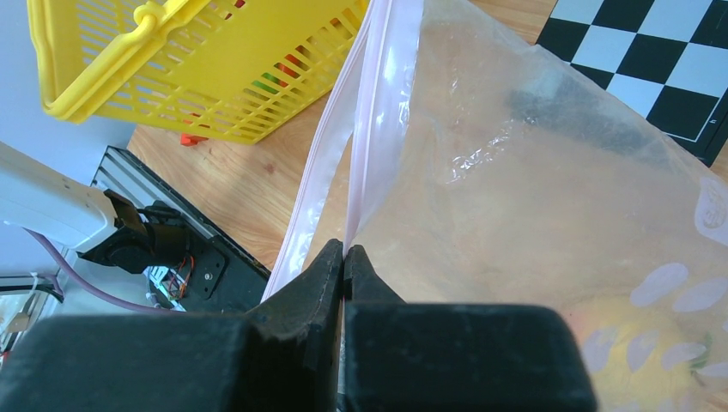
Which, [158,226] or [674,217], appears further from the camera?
[158,226]

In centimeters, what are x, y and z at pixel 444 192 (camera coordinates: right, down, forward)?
(8.1, -1.1, 35.6)

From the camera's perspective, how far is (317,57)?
394mm

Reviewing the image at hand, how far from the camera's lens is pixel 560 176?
32.5 cm

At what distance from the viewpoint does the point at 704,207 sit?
0.278 metres

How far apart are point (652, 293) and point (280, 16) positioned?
386 mm

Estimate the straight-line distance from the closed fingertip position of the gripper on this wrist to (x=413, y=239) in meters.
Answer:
0.232

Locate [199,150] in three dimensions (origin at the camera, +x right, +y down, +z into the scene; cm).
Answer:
(-25.6, -8.5, 58.5)

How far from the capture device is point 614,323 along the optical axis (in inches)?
11.91

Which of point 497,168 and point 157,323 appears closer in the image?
point 157,323

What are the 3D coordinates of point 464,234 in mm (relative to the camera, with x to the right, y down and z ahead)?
(101, 30, 354)

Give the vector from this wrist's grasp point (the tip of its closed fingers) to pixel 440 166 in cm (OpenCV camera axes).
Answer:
(8.3, -5.4, 20.5)

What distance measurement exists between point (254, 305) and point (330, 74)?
31.0cm

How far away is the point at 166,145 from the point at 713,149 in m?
0.693

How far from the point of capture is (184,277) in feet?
1.791

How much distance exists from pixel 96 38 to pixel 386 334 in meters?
0.501

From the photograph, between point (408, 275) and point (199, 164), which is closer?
point (408, 275)

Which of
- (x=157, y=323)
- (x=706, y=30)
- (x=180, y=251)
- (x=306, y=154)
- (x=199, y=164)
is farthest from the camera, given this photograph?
(x=199, y=164)

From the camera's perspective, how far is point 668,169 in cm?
28.5

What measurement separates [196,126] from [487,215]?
324 millimetres

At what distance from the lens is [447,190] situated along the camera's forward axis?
0.355 metres

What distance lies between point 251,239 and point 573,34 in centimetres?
43.5

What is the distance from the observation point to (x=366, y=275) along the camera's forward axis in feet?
0.341

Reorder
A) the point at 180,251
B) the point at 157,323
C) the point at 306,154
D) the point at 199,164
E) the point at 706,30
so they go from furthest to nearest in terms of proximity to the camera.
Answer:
the point at 199,164 > the point at 180,251 > the point at 306,154 > the point at 706,30 > the point at 157,323

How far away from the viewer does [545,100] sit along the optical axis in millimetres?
324

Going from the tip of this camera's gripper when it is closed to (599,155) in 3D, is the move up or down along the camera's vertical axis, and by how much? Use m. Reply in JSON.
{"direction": "up", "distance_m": 0.059}

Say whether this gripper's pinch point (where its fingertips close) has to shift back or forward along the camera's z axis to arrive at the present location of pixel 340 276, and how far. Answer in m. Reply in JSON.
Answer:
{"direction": "back", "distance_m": 0.039}
